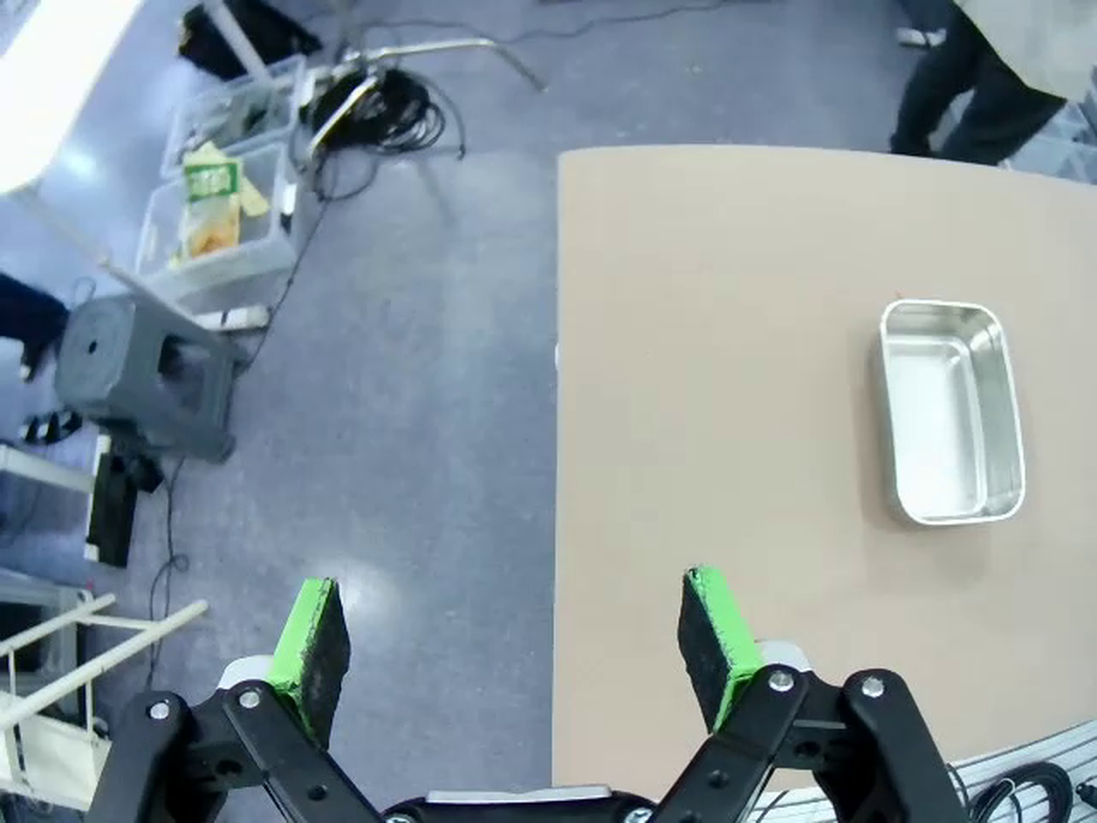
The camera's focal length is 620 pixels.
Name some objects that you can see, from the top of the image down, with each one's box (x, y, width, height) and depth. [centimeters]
1. black bag: [178, 0, 144, 81], 182.6 cm
2. clear plastic bin: [161, 55, 144, 125], 180.1 cm
3. black cable coil: [310, 69, 136, 85], 179.5 cm
4. clear plastic bin: [134, 144, 178, 154], 161.8 cm
5. gray plastic stool: [55, 295, 194, 166], 124.5 cm
6. silver metal tray: [879, 300, 146, 226], 47.1 cm

